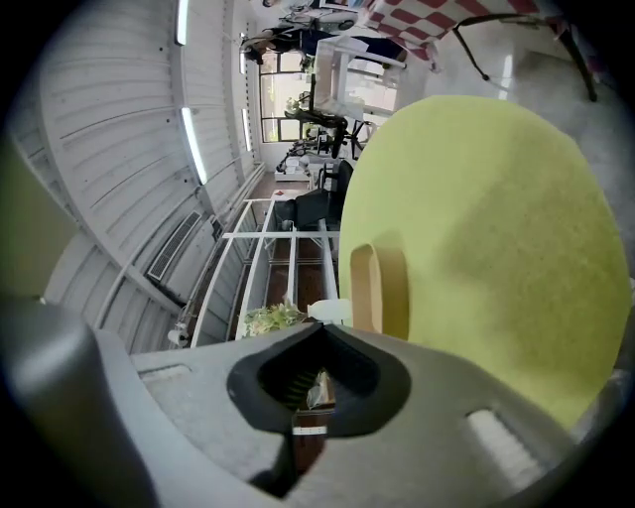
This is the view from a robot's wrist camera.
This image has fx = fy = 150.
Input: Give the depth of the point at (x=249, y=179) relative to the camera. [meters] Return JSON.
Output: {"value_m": 4.132}
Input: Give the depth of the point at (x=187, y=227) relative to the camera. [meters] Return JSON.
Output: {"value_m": 1.884}
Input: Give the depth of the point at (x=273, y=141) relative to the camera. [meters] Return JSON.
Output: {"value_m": 4.590}
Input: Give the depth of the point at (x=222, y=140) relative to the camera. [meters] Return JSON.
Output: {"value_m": 2.952}
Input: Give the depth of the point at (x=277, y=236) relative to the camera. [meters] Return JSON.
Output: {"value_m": 2.036}
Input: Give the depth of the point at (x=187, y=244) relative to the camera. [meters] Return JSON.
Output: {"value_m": 1.896}
